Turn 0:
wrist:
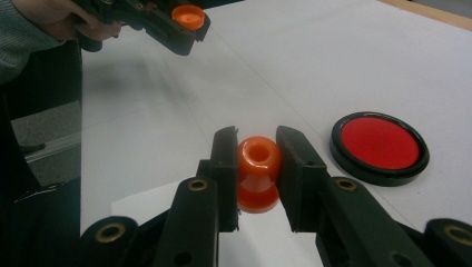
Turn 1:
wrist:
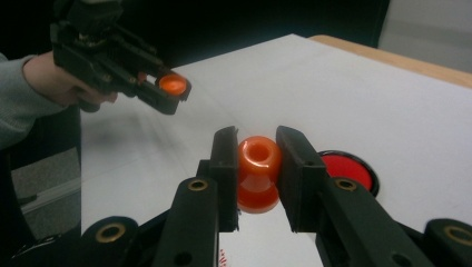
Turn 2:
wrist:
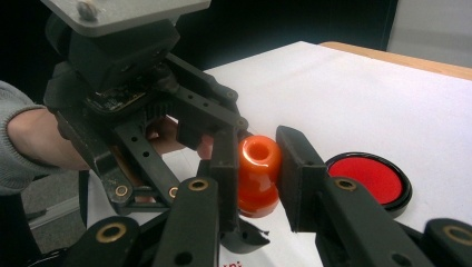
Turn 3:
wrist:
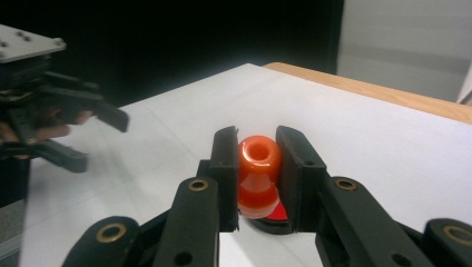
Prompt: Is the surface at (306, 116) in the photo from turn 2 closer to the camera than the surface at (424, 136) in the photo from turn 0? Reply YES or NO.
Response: NO

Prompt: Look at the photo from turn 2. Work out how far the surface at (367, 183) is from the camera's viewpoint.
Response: Roughly 19.9 centimeters

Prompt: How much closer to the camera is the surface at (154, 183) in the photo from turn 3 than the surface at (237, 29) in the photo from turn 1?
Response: 48.7 centimeters

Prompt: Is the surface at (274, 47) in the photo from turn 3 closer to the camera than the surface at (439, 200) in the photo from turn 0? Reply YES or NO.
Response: NO

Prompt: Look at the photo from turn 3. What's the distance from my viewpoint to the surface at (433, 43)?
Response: Roughly 129.0 centimeters

